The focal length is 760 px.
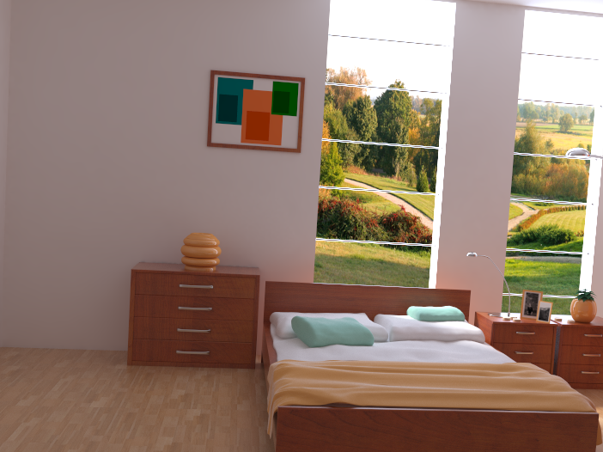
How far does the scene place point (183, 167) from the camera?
5283 mm

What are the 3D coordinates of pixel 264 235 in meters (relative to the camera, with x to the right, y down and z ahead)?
(-0.25, 0.06, 5.36)

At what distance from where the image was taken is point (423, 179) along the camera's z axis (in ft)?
24.7

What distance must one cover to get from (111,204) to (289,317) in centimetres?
152

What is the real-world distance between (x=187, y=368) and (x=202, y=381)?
324mm

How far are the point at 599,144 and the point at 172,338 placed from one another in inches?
133

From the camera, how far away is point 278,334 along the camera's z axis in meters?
4.55

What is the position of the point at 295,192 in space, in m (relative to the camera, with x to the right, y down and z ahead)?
(-0.04, -0.23, 5.35)

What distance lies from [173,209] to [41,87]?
1171mm

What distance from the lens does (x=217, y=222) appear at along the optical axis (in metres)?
5.32

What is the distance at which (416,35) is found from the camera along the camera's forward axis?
744cm

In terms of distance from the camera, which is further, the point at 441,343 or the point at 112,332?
the point at 112,332

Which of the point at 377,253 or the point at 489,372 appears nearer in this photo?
the point at 489,372

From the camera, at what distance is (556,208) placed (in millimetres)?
7369

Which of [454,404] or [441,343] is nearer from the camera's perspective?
[454,404]

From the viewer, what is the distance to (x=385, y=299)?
17.1ft

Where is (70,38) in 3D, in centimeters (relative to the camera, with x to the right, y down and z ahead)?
(-152, -124, 517)

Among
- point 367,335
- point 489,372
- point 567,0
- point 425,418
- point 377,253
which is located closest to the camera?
point 425,418

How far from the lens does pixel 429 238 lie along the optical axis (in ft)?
24.8

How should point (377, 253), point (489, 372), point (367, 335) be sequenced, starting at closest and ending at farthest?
point (489, 372), point (367, 335), point (377, 253)

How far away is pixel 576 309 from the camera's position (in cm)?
492

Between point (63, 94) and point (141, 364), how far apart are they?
1864mm

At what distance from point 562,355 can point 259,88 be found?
271 centimetres
